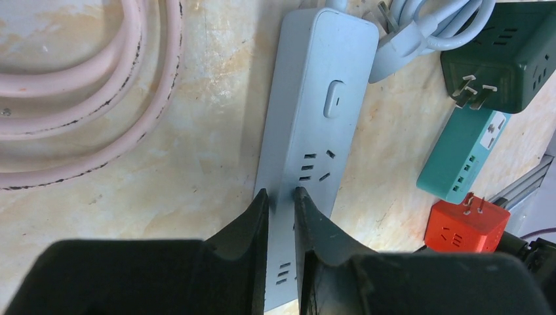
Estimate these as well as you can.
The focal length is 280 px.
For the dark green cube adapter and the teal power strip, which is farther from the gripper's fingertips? the teal power strip
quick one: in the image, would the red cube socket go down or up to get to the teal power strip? up
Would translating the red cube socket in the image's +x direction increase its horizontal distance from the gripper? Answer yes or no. yes
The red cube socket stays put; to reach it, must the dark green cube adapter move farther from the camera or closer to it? farther
